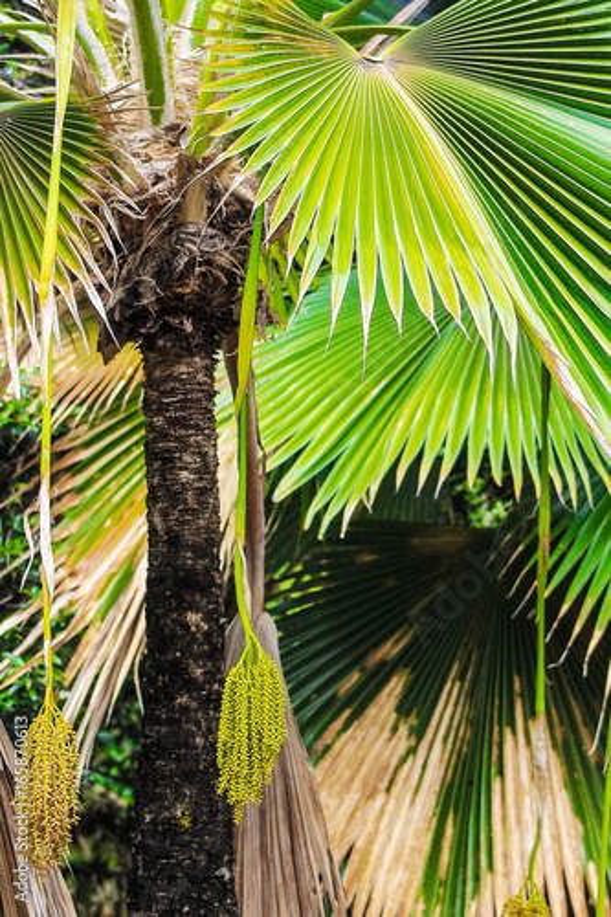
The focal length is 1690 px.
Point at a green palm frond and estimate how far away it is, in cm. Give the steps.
Location: (404, 404)
Endpoints: (261, 389), (588, 430)
Span in the image = √((588 - 261)² + (430 - 389)²) = 330 px
Real span ≈ 80.0 cm
Distance from the camera = focal length · real span / span in the image = 1690 · 80.0 / 330 = 409.7 cm
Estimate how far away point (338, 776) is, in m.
4.55
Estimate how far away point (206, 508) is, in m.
3.02
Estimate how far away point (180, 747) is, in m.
2.91
